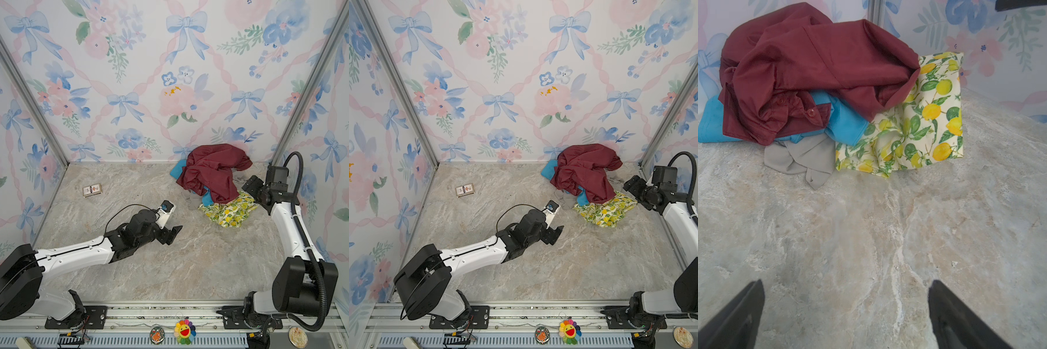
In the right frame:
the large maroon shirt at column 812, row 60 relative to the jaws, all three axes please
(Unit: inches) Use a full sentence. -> My fingers reach the large maroon shirt at column 812, row 60 once I move 2 inches to the left, 4 inches up and 10 inches forward.
